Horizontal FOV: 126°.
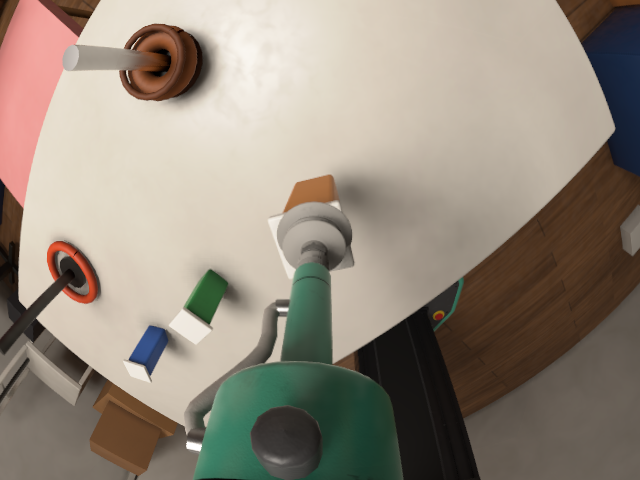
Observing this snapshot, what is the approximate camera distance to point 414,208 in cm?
34.1

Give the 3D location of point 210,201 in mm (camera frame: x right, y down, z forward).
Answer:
(-136, -48, 343)

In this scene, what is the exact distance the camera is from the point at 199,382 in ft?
1.748

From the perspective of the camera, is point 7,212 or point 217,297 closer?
point 217,297

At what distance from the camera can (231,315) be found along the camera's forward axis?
43.1 centimetres

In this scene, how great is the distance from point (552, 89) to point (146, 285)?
0.658 m

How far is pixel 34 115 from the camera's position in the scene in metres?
0.425

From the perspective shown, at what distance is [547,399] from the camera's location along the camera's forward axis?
148.0 centimetres

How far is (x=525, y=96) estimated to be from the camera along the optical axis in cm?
26.4

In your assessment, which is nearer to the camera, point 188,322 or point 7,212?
point 188,322

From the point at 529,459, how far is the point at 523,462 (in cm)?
4.9

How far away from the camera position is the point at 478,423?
1.807 metres

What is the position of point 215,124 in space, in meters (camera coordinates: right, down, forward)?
(-0.119, -0.131, 0.299)

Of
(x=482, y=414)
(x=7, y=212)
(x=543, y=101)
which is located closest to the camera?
(x=543, y=101)

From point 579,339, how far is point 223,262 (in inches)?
100.08

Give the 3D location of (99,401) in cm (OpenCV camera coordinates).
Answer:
(-129.8, 95.0, 117.8)

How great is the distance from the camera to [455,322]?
1.390m

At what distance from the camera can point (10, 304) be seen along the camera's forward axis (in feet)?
2.822

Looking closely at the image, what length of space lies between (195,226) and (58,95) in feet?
1.005

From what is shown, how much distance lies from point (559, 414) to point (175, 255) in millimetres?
2479

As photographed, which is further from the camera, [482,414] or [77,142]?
[482,414]

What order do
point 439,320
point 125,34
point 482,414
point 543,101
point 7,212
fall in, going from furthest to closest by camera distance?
point 482,414, point 7,212, point 439,320, point 543,101, point 125,34

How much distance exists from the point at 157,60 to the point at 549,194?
51.1 cm
